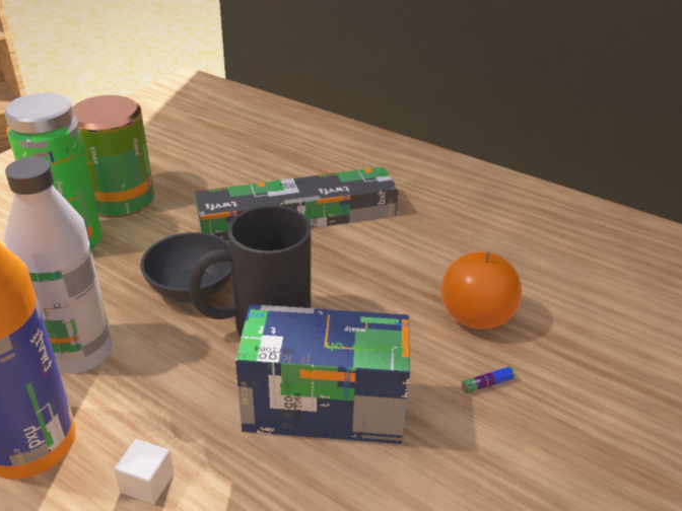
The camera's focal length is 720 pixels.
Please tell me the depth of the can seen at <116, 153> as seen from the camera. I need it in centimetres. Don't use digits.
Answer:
seventy-one centimetres
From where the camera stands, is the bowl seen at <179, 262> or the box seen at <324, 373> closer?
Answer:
the box
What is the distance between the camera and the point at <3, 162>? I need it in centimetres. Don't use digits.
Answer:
eighty-four centimetres
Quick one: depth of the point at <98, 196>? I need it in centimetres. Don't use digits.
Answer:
seventy-four centimetres
